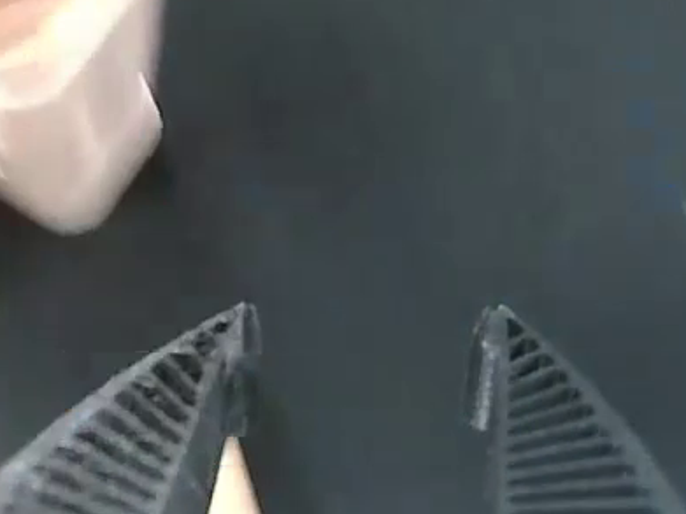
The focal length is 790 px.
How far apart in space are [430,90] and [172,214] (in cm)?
13.0

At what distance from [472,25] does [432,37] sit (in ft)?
0.069

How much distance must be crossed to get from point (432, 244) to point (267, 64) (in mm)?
109

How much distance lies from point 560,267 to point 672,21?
0.137 m

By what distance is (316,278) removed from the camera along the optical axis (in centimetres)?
34.1

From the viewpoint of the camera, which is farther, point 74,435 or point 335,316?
point 335,316

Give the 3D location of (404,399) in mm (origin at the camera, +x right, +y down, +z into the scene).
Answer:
(26, 60, 343)

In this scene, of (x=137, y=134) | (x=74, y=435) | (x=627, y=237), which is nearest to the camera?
(x=74, y=435)

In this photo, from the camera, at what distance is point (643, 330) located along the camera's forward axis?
369mm

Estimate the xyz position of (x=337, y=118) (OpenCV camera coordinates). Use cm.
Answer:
(-0.2, -6.2, 35.2)

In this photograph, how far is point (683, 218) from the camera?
379mm

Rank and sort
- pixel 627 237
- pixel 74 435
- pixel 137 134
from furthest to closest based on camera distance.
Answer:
pixel 627 237
pixel 137 134
pixel 74 435

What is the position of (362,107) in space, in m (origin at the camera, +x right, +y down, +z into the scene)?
(0.009, -0.067, 0.355)

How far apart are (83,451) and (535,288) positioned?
0.289 m

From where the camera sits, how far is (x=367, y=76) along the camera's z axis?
357 millimetres

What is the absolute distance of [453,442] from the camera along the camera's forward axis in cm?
34.5

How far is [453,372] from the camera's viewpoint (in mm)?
349

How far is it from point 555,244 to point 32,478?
30.4 cm

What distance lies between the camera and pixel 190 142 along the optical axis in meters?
0.337

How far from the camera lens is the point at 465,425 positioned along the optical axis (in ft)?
1.139

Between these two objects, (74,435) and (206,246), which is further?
(206,246)

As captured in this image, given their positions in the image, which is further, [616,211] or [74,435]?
[616,211]

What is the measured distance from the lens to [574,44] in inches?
14.93
